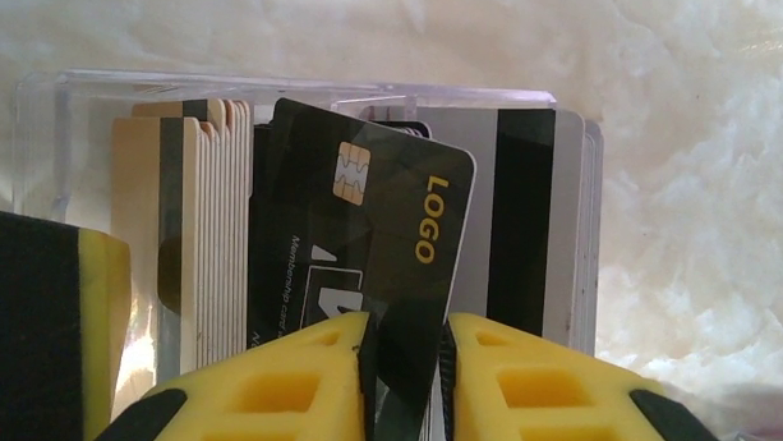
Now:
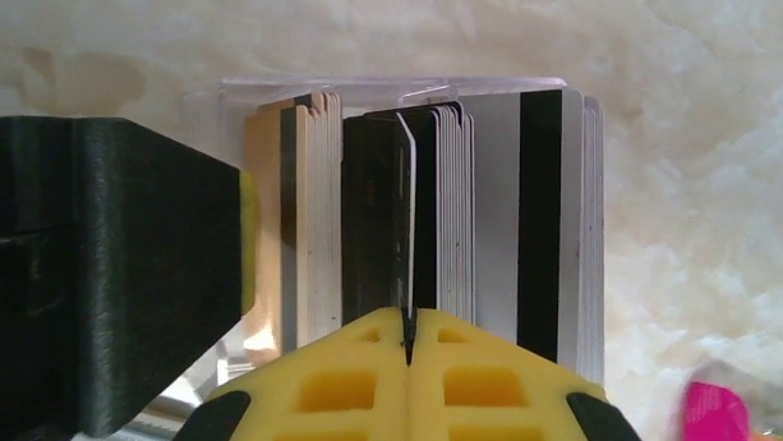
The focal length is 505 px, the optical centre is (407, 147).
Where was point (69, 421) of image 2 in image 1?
moved
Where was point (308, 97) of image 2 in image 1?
[203, 105]
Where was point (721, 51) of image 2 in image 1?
[681, 54]
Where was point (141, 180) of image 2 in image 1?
moved
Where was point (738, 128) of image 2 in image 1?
[693, 137]
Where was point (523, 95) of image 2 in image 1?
[501, 112]
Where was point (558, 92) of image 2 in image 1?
[550, 113]
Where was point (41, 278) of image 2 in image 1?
moved
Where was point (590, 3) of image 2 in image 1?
out of view
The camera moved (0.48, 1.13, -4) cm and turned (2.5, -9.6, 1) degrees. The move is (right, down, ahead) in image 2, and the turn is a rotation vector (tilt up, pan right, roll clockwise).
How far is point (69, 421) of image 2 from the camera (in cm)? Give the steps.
Same point in image 1: it moved, so can't triangulate
Depth ~ 9.2 cm
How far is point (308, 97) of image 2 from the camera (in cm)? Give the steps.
Same point in image 1: (203, 105)
Lens distortion: small
With the camera's turn undone = (203, 105) rotated by (-2.5, 9.6, -1) degrees = (296, 131)
Parallax in y = 131 - 97 = 34 px
Pixels from centre = 131 - 147 = -16 px
Depth = (focal length * move down - pixels from centre * move ahead) / parallax = (505 * 1.13 - (-16) * (-4)) / 34 = (570.65 - 64) / 34 = 506.65 / 34 = 14.9 cm
